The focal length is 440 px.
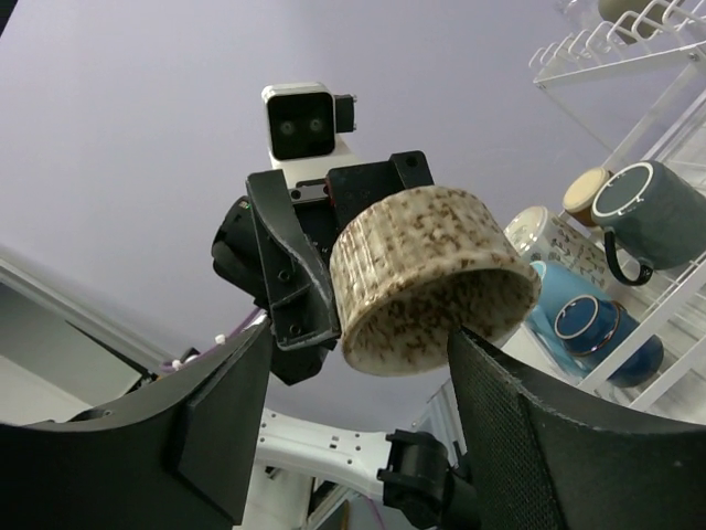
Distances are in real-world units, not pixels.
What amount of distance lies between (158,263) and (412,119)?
0.478 metres

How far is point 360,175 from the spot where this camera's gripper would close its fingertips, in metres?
0.135

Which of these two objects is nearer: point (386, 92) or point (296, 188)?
point (296, 188)

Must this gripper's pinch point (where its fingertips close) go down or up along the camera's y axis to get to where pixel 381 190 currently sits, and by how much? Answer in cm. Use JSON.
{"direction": "up", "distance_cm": 6.6}

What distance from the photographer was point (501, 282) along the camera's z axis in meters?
0.154

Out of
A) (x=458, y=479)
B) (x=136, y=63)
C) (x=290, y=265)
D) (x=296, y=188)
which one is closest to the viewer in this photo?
(x=290, y=265)

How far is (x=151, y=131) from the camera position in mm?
656

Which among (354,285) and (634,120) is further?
(634,120)

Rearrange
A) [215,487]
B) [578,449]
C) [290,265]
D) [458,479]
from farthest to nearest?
[458,479], [290,265], [215,487], [578,449]

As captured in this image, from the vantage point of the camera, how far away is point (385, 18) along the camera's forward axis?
0.598m

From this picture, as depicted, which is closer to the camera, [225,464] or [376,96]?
[225,464]

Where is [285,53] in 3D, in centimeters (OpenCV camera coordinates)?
(-10.9, -31.1, 61.5)

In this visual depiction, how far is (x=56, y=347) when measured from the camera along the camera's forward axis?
2689 millimetres

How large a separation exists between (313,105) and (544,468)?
9.34 inches

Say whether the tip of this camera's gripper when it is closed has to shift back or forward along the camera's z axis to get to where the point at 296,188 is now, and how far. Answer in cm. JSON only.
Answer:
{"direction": "forward", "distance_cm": 10.9}

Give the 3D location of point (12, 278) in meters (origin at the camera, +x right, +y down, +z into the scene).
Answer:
(-0.587, 0.012, 0.721)

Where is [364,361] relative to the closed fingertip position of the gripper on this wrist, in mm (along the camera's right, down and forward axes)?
(2, 13, 2)

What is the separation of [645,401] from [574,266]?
6.86 inches

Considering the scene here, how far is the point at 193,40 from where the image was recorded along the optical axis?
0.610 meters

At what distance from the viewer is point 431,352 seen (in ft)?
0.551

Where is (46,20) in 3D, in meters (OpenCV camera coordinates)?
(-0.443, -0.354, 0.605)

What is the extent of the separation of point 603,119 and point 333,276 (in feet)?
2.129

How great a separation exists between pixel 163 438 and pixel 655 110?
2.215 feet

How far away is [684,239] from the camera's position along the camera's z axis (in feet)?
1.404

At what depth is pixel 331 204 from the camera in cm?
26.0

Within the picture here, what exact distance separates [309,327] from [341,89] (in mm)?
504

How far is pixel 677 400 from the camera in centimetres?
41.1
